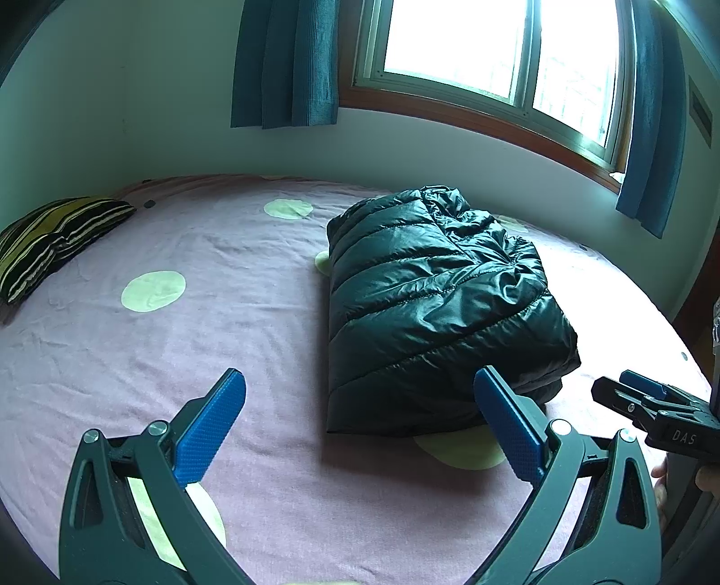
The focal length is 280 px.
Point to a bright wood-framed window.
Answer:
(495, 54)

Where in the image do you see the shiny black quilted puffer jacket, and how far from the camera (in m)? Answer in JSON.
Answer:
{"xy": [441, 306], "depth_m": 0.173}

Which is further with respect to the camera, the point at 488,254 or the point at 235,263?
the point at 235,263

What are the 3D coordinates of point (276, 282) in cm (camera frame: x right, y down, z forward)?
(-11.2, -0.9, 35.3)

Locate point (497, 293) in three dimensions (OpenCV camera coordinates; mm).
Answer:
(83, 2, 156)

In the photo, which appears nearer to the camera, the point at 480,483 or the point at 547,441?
the point at 547,441

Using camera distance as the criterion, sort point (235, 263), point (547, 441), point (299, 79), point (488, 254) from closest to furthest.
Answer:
1. point (547, 441)
2. point (488, 254)
3. point (235, 263)
4. point (299, 79)

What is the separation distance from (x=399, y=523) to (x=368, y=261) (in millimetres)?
212

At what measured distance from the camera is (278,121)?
1.893ft

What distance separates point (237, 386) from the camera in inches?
4.02

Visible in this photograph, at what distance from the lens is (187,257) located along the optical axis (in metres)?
0.366

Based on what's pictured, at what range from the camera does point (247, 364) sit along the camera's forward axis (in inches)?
9.47

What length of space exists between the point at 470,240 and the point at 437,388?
145mm

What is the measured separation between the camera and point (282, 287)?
346mm

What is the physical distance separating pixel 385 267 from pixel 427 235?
0.050 meters

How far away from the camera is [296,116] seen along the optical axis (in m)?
0.535

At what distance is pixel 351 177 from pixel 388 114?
0.700 feet

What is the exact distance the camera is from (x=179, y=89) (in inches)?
22.41

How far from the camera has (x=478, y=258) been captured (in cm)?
22.3
